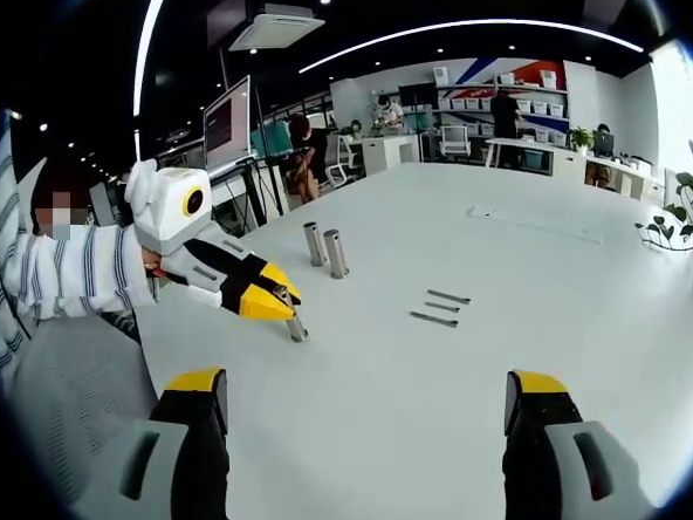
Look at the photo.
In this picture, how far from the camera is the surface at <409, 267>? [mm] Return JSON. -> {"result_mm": 331}
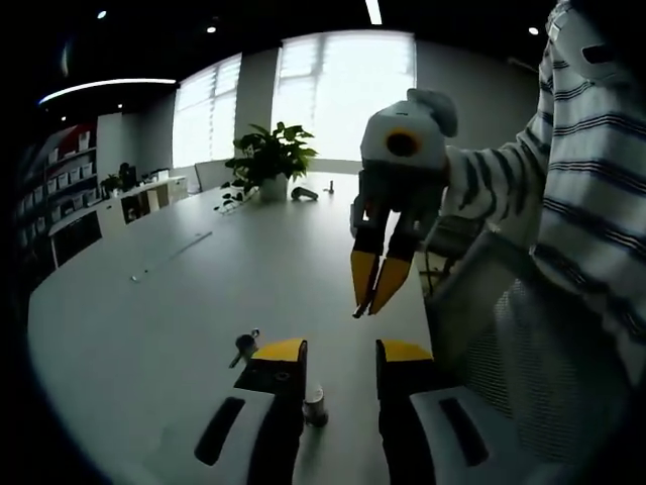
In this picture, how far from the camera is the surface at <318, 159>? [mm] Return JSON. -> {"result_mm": 2494}
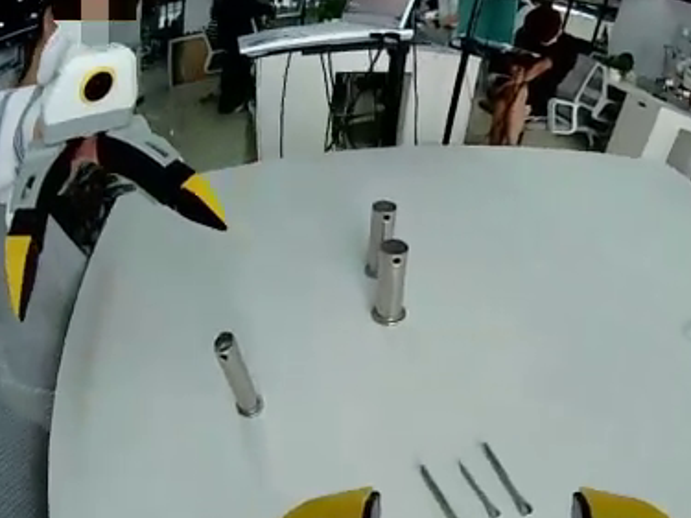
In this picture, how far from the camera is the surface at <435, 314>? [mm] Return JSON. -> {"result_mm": 297}
